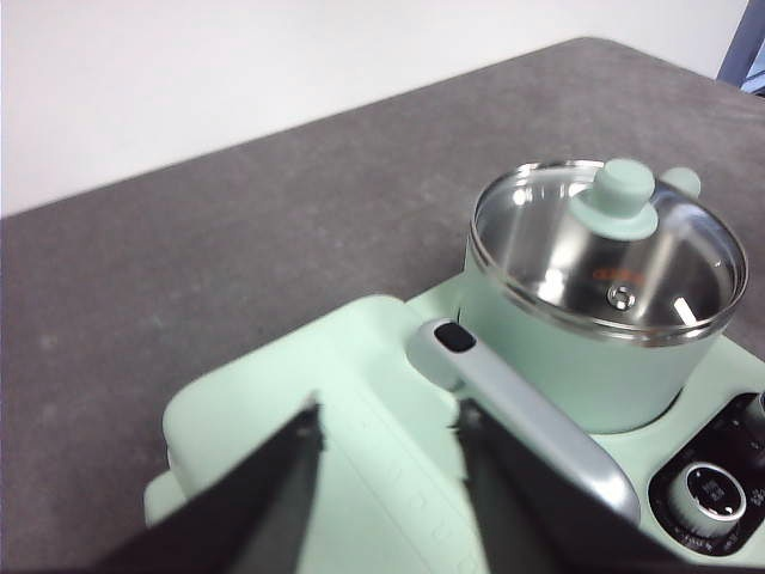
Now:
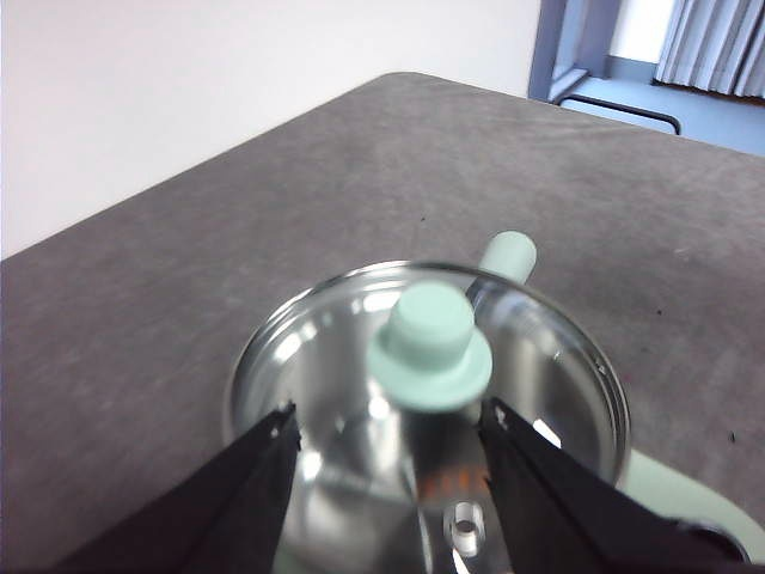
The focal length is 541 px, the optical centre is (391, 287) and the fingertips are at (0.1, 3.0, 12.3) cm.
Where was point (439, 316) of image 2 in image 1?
[633, 176]
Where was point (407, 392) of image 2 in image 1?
[597, 225]
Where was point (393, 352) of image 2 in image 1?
[591, 202]
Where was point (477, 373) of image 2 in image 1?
[646, 225]
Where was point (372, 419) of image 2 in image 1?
[553, 266]
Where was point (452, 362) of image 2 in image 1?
[631, 214]
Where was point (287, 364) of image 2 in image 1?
[511, 212]
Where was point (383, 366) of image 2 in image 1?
[582, 210]
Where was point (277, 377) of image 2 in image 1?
[503, 220]
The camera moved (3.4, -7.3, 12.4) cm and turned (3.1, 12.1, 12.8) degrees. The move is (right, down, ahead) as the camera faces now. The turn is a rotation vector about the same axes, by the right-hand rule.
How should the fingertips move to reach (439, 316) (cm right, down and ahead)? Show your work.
In image 1: (633, 176)
Lens distortion: small
Corrected for the turn = (633, 176) rotated by (-3.1, -12.1, -12.8) degrees = (480, 177)
Disparity in y = 177 - 316 = -139 px
Pixels from centre = 177 - 287 = -110 px
Depth = (focal length * move down - pixels from centre * move ahead) / disparity = (541 * (-7.3) - (-110) * 12.4) / (-139) = (-3949.3 - (-1364)) / (-139) = -2585.3 / (-139) = 18.6 cm
Right of the camera = (x - centre x) * depth / focal length = (439 - 391) * 18.6 / 541 = 1.7 cm
Down from the camera = (y - centre y) * depth / focal length = (316 - 287) * 18.6 / 541 = 1.0 cm
From the fingertips = (right, down, depth) - fingertips = (1.7, 1.0, 18.6) - (0.1, 3.0, 12.3) = (1.6, -2.0, 6.3) cm
Between the fingers? no
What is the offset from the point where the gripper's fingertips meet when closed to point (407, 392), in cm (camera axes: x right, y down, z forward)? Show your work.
In image 1: (597, 225)
Lens distortion: small
Corrected for the turn = (597, 225) rotated by (-3.1, -12.1, -12.8) degrees = (460, 228)
Disparity in y = 228 - 392 = -164 px
Pixels from centre = 228 - 287 = -59 px
Depth = (focal length * move down - pixels from centre * move ahead) / disparity = (541 * (-7.3) - (-59) * 12.4) / (-164) = (-3949.3 - (-731.6)) / (-164) = -3217.7 / (-164) = 19.6 cm
Right of the camera = (x - centre x) * depth / focal length = (407 - 391) * 19.6 / 541 = 0.6 cm
Down from the camera = (y - centre y) * depth / focal length = (392 - 287) * 19.6 / 541 = 3.8 cm
From the fingertips = (right, down, depth) - fingertips = (0.6, 3.8, 19.6) - (0.1, 3.0, 12.3) = (0.5, 0.8, 7.3) cm
Between the fingers? no
